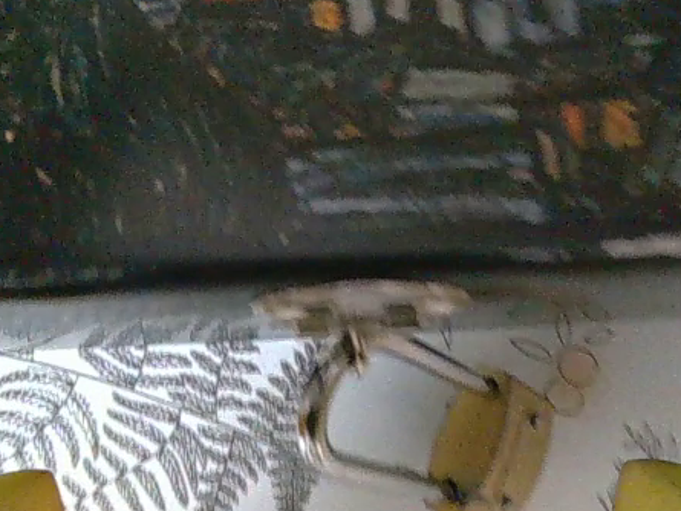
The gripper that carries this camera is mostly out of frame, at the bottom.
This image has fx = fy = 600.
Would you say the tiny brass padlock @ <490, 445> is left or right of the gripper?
right
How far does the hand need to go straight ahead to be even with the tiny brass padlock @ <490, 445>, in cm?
2.0 cm
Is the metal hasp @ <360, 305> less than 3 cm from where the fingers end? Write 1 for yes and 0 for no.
0
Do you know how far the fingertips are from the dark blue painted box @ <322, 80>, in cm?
6.4 cm
